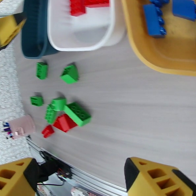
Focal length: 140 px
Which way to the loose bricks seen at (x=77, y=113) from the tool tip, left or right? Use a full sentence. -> Relative to the end effector, the loose bricks seen at (x=77, y=113) falls on the left.
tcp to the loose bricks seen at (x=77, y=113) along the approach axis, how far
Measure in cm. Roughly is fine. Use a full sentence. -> For the fingertips to be even with the loose bricks seen at (x=77, y=113), the arm must advance 22 cm.
